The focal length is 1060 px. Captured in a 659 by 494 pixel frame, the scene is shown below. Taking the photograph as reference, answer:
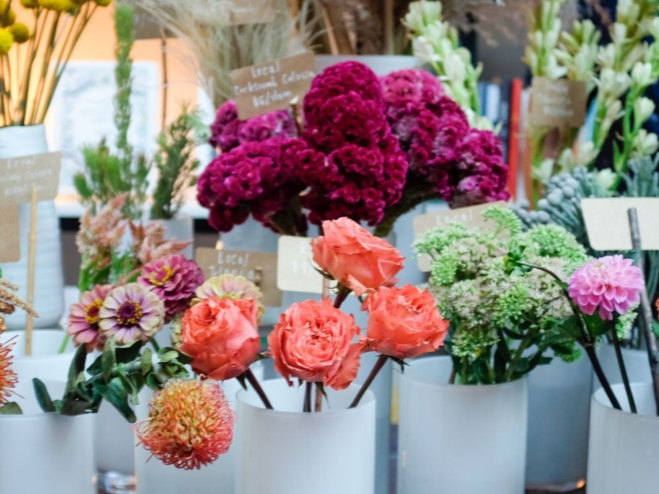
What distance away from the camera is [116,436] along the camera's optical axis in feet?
3.56

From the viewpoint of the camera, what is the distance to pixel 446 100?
1.12 meters

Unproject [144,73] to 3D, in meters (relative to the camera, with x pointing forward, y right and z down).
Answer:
(2.69, -0.46, -0.43)

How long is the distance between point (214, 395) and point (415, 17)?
0.73 m

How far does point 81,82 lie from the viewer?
2.70 meters

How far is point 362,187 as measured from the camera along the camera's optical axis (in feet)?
3.32

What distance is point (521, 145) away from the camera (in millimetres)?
2363

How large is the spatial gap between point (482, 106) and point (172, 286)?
1796 mm

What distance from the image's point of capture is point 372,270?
0.77 m

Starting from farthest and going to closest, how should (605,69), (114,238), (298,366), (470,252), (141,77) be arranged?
(141,77), (605,69), (114,238), (470,252), (298,366)

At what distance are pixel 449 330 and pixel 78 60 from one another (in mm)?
2073

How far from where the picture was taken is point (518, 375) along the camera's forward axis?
92 cm

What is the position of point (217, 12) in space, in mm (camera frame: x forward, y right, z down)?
(1248, -130, -272)

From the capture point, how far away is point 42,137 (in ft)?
4.09

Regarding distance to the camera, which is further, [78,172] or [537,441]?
[78,172]

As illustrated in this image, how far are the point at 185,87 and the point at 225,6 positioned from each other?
161 cm

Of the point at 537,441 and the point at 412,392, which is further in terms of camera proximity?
the point at 537,441

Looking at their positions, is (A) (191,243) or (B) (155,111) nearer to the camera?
(A) (191,243)

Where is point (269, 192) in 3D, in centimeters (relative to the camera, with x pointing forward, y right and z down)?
(107, -6, -5)

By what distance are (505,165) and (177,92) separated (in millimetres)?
1739

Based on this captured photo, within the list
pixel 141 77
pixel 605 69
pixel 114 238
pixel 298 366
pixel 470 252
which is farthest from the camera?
pixel 141 77

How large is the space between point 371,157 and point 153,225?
212 mm

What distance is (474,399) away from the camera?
2.91 ft
